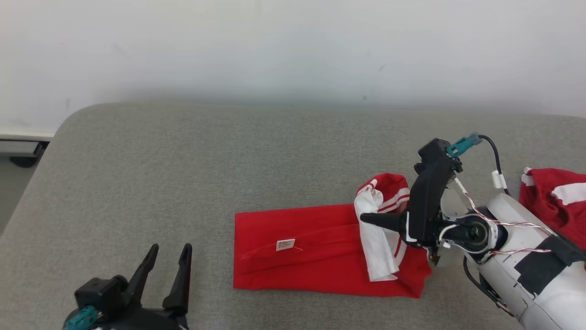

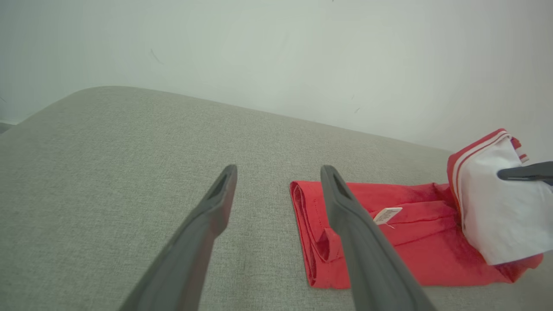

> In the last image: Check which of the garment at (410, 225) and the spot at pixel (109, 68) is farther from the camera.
The spot at pixel (109, 68)
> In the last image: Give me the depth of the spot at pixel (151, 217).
Approximately 193 mm
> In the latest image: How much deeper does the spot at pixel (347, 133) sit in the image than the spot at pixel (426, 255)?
Approximately 224 mm
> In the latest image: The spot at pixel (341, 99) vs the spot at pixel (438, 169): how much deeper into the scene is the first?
Approximately 195 mm
